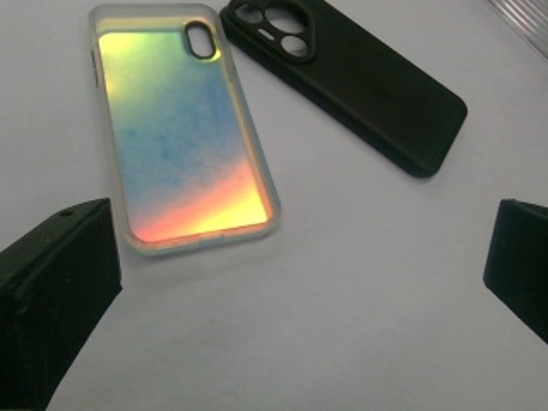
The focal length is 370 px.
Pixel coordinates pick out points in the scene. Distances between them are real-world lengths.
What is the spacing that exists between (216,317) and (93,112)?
120 millimetres

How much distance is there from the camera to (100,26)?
209 millimetres

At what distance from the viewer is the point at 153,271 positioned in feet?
0.531

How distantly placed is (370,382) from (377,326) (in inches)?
1.01

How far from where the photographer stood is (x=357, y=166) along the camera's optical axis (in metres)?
0.217

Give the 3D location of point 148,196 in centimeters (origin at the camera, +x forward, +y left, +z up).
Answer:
(17.5, 6.0, 0.4)

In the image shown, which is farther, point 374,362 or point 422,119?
point 422,119

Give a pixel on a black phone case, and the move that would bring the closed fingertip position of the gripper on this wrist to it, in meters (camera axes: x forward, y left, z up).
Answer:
(362, 77), offset (0.124, -0.049, 0.082)

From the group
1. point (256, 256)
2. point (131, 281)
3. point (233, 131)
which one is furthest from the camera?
point (233, 131)

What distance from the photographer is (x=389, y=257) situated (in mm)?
198

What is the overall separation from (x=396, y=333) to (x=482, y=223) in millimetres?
94

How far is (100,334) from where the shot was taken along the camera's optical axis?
0.478 ft

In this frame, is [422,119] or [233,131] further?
[422,119]

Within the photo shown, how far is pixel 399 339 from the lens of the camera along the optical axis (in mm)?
180

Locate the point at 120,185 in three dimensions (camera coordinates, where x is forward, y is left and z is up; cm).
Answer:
(17.4, 7.3, 0.9)

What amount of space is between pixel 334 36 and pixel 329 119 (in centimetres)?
6.2

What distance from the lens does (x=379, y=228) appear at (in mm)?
203

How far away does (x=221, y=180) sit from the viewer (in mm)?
189
